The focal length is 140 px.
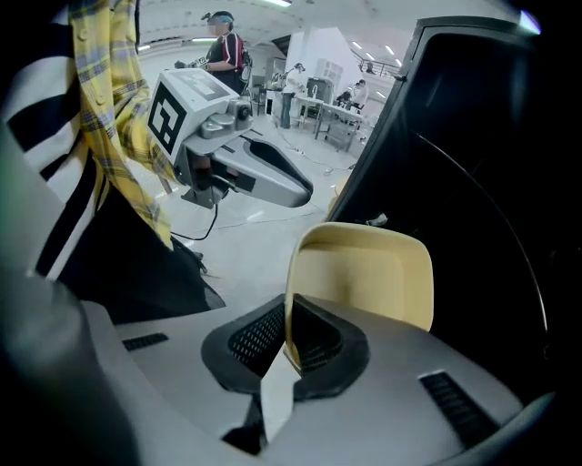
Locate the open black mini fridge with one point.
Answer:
[473,182]

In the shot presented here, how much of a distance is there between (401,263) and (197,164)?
252 millimetres

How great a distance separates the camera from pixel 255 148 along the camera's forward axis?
0.149 m

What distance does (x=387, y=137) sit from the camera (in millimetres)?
148

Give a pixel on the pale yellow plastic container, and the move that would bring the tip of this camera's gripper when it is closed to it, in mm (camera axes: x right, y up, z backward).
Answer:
(364, 273), offset (87, 6, -32)

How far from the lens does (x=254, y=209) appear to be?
107.5cm

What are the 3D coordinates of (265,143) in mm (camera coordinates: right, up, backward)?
(-32, 108, -150)

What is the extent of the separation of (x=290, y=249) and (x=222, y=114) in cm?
86.5

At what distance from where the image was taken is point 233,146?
121 mm

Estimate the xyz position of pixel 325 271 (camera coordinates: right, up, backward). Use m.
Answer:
(0.034, -0.042, -0.137)

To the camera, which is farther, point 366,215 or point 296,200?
point 366,215

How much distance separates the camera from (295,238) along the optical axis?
0.990m

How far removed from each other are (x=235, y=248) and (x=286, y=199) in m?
0.829

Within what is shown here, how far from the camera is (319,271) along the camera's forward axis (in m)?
0.136

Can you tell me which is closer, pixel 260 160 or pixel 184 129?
pixel 184 129

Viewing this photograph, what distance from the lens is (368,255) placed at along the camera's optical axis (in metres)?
0.142

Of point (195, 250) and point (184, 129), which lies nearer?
point (184, 129)

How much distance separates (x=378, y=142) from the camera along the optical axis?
16.0 centimetres

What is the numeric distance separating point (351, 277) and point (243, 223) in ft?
3.130
